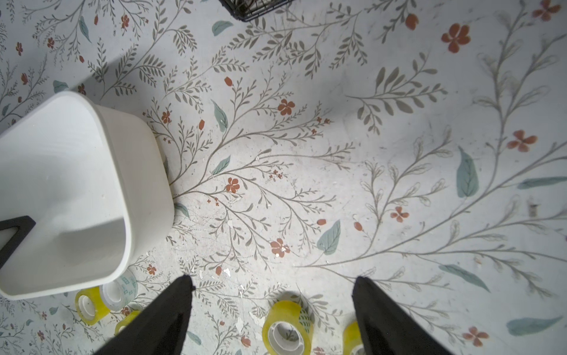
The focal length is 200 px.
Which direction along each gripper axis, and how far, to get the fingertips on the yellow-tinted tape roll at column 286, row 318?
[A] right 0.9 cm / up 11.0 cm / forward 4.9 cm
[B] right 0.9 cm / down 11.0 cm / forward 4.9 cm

B

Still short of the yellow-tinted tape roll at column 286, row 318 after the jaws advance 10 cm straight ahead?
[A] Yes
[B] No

B

